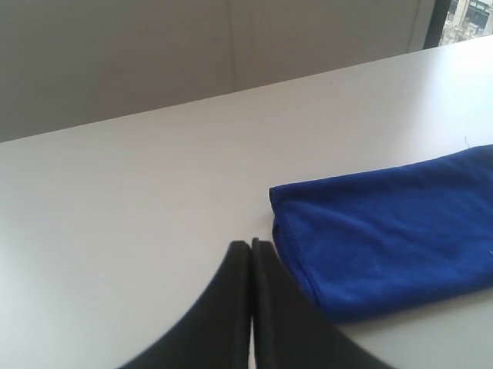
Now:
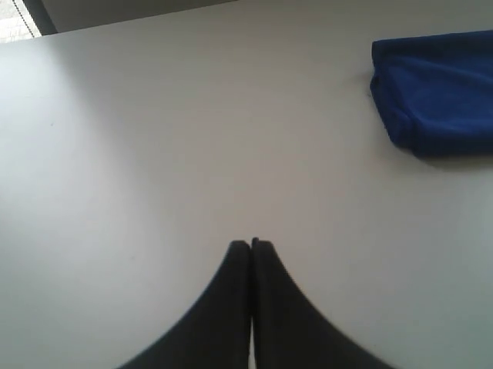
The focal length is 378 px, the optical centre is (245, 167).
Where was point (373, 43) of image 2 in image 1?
[270, 189]
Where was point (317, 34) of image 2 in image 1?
[218, 160]
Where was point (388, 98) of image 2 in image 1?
[290, 253]
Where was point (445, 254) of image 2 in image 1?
out of view
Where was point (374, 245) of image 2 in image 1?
out of view
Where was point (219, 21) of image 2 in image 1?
[117, 141]
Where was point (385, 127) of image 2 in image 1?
hidden
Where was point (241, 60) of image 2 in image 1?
[146, 198]
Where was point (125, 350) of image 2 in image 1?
out of view
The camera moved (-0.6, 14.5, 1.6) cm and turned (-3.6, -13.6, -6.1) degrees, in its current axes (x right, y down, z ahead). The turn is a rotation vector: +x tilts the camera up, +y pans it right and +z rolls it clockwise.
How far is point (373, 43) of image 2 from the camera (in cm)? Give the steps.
Match in image 1: (270, 189)
Lens distortion: small
Corrected for the turn = (270, 189) rotated by (3.6, 13.6, 6.1) degrees = (362, 173)
Shift in y = 173 - 43 = 130 px
Pixels from centre = 173 - 167 = 6 px
Depth = (focal length · move down - pixels from centre · move ahead) / shift = (378 · 14.5 - 6 · 1.6) / 130 = (5481 - 9.6) / 130 = 5471.4 / 130 = 42.1 cm
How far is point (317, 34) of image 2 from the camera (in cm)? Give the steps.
Match in image 1: (218, 160)
Lens distortion: small
Corrected for the turn = (218, 160) rotated by (3.6, 13.6, 6.1) degrees = (310, 138)
Shift in y = 138 - 34 = 104 px
Pixels from centre = 138 - 167 = -29 px
Depth = (focal length · move down - pixels from centre · move ahead) / shift = (378 · 14.5 - (-29) · 1.6) / 104 = (5481 - (-46.4)) / 104 = 5527.4 / 104 = 53.1 cm
